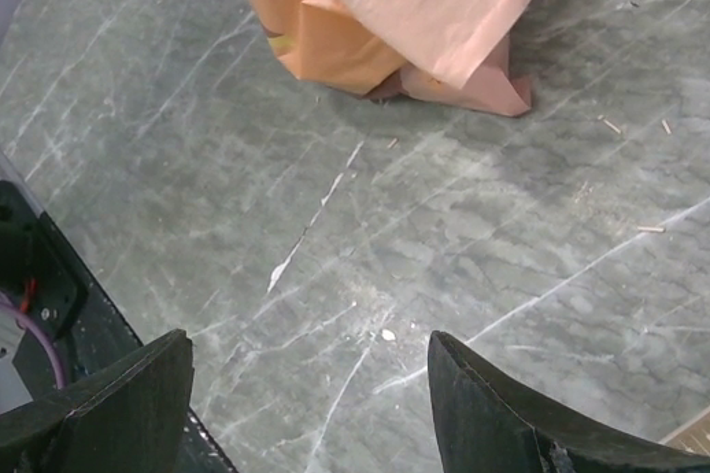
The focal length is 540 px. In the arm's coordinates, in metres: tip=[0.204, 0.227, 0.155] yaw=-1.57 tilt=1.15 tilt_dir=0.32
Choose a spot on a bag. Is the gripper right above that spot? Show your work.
Bag: pixel (374, 25)
Spot straight below the gripper: (484, 357)
Gap right in the image ≈ 0.001 m
Gap up in the image ≈ 0.119 m
Image right, in the arm's axes = (cos(yaw), sin(yaw)) = (cos(-1.57), sin(-1.57)) = (0.001, -1.000)
Image up, in the arm's axes = (-sin(yaw), cos(yaw)) = (1.000, 0.001)
Move = gap right * image right + gap up * image up = 0.001 * (0.001, -1.000) + 0.119 * (1.000, 0.001) = (0.119, -0.001) m
Target = tip + move = (0.204, 0.227) + (0.119, -0.001) = (0.323, 0.226) m
Length of the move = sqrt(0.119^2 + (-0.001)^2) = 0.119 m
Lined up (within 0.02 m)? 0.119 >= 0.02, so no
